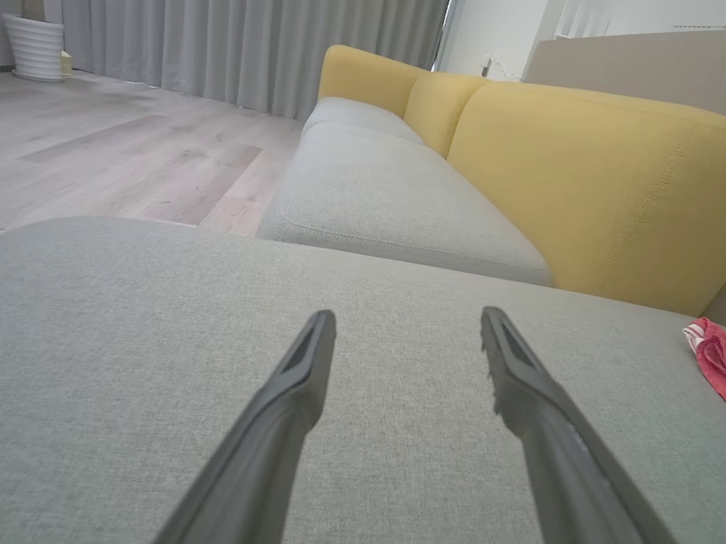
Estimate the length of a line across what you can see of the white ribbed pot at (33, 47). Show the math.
Actual size ≈ 29.2 cm
Edges: (12, 48), (62, 47)
Size in the image = sqrt((62 - 12)^2 + (48 - 47)^2) = 50 px
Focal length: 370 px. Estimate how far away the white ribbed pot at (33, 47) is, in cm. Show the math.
Depth = focal length * actual size / size in the image = 370 * 29.2 / 50 = 216.1 cm
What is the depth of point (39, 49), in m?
2.27
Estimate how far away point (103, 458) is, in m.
0.18
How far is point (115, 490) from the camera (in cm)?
17.1
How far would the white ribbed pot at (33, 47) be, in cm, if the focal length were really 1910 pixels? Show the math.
Depth = focal length * actual size / size in the image = 1910 * 29.2 / 50 = 1115.4 cm
